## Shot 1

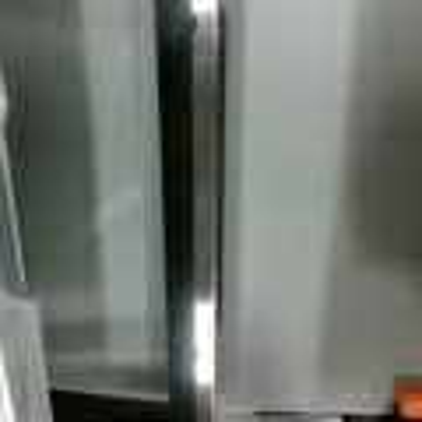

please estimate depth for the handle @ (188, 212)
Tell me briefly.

About 27.8 cm from the camera.

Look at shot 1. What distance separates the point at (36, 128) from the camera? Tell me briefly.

Its depth is about 30.4 cm.

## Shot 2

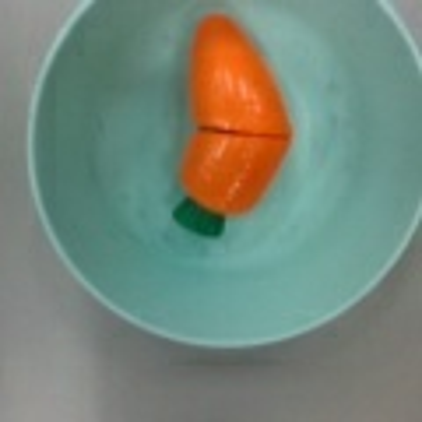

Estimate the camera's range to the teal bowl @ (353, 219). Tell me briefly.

It's about 20.0 cm away.

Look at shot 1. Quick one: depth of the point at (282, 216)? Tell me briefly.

Estimated at 33.2 cm.

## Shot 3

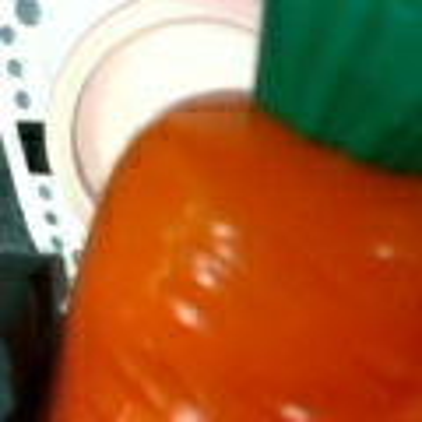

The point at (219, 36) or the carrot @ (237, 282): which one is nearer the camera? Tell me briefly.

the carrot @ (237, 282)

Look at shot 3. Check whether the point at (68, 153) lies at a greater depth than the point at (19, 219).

no

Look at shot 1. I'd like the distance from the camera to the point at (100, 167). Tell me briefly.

Its depth is about 31.1 cm.

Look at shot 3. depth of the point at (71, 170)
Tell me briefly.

24.3 cm, roughly.

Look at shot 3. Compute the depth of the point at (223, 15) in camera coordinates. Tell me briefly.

Around 21.4 cm.

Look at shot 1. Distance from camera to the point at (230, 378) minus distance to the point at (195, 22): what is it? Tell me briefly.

About 12.8 cm further away.

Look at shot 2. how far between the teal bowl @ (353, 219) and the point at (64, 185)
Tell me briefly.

The distance is about 10.5 cm.

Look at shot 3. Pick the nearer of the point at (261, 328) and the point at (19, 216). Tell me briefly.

The point at (261, 328) is nearer the lens.

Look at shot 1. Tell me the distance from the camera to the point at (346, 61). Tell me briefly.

Estimated at 29.7 cm.

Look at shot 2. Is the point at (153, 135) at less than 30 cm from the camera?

yes

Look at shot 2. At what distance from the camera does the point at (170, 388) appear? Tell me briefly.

Looks like 24.6 cm.

